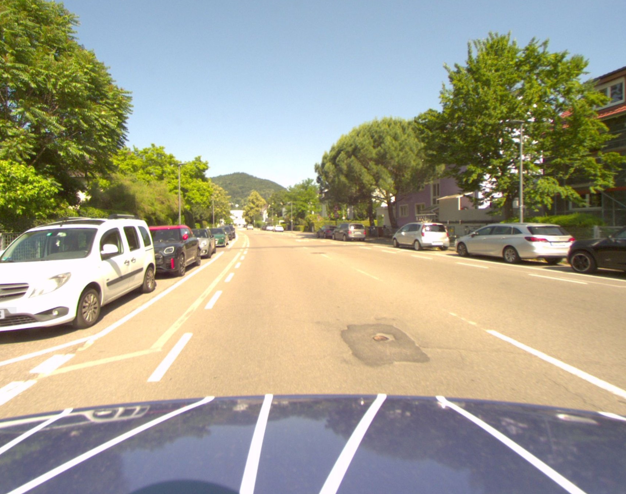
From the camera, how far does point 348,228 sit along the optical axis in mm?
29156

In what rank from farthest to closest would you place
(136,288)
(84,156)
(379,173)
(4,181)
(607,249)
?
(379,173), (84,156), (607,249), (4,181), (136,288)

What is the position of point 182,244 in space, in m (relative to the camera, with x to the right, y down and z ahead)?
(-4.38, -0.06, 10.54)

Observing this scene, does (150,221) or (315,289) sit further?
(150,221)

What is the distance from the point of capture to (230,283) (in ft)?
30.9

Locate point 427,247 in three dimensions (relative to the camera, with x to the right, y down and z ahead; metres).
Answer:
(5.73, -0.04, 18.41)

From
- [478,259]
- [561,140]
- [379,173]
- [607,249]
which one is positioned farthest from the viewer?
[379,173]

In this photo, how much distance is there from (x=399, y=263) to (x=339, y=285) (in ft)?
18.1

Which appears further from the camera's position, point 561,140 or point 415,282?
point 561,140

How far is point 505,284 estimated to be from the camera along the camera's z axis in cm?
957

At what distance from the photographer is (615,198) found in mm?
20249

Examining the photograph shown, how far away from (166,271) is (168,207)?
13543 millimetres

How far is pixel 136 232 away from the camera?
716 cm

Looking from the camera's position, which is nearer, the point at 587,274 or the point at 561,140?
the point at 587,274

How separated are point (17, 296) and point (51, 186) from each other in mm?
9807

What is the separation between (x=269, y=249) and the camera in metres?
21.4

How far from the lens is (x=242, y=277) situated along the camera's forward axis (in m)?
10.3

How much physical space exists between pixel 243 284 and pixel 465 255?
10560mm

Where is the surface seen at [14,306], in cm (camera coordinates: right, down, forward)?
(-399, 80, 398)

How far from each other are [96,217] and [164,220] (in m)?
9.13

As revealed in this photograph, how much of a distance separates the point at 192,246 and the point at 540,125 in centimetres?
1729

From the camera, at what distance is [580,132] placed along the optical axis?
676 inches

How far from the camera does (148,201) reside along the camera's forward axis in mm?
18814
